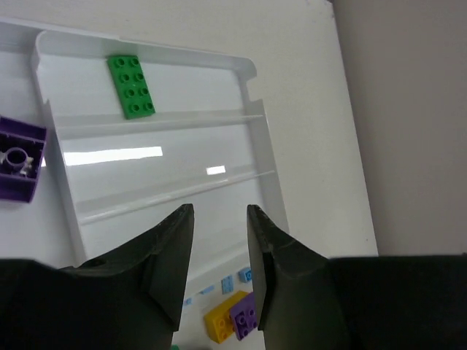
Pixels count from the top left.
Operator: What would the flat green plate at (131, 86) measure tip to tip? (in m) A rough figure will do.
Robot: 0.07m.
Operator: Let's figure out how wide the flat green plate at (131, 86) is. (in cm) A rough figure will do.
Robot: 3cm.
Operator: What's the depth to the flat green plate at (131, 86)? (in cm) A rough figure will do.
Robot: 30cm.
